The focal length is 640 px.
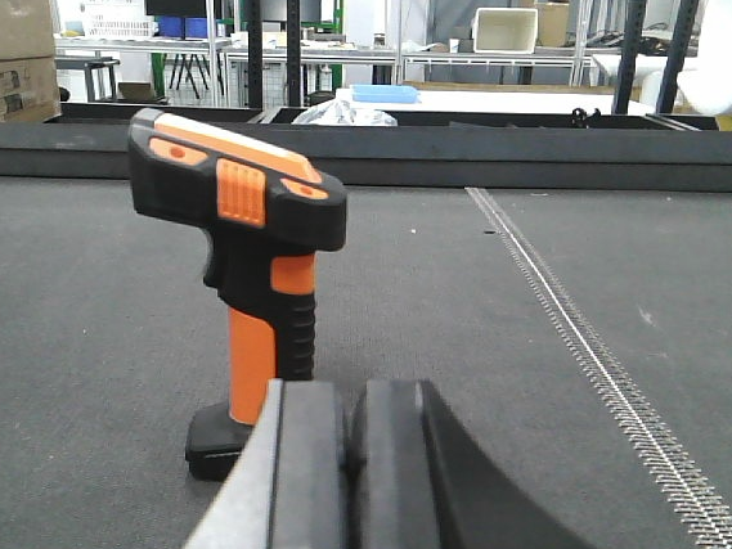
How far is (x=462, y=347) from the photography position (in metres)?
0.488

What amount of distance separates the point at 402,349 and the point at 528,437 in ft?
0.409

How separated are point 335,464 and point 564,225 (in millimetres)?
726

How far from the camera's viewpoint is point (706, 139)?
0.911 metres

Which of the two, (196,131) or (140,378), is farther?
(140,378)

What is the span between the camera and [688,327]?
531 millimetres

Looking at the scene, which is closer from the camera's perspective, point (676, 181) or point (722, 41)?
point (676, 181)

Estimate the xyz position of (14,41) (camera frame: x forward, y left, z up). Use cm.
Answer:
(99.0, 55.2, 36.6)

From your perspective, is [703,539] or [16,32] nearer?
[703,539]

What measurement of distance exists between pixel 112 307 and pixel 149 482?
0.229 metres

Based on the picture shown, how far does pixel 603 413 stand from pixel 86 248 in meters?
0.510

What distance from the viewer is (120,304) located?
0.535 m

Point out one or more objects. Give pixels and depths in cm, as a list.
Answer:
- scanner gun (243, 289): 30.3 cm

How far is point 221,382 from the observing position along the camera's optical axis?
16.79 inches

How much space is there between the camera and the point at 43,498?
0.322 meters

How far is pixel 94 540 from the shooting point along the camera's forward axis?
0.299 metres

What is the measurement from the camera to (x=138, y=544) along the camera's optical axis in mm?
298

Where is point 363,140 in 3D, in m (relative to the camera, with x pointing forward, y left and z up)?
(0.906, 0.005, 0.190)
